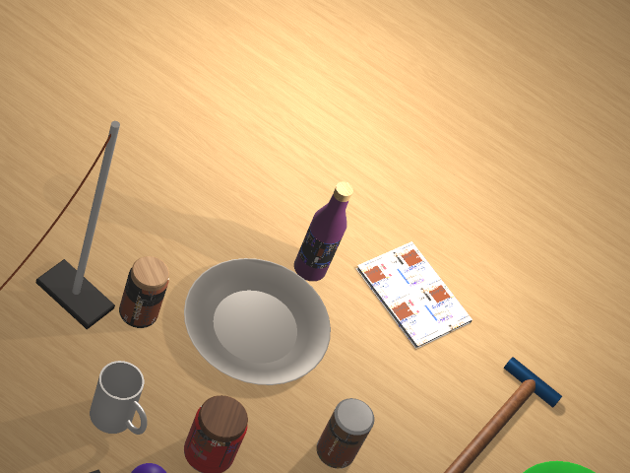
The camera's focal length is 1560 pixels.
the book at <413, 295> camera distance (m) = 2.78
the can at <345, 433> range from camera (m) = 2.45
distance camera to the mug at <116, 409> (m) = 2.41
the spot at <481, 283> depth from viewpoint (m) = 2.85
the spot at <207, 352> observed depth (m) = 2.59
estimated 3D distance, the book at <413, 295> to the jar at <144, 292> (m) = 0.52
